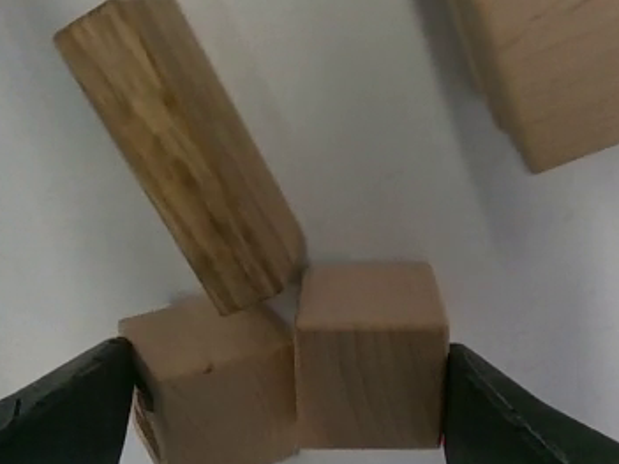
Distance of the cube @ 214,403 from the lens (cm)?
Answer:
14.6 centimeters.
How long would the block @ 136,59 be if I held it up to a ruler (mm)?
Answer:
58 millimeters.
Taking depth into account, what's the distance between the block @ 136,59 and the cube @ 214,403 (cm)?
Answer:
7.1 centimeters.
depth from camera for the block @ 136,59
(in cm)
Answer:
11.6 centimeters.
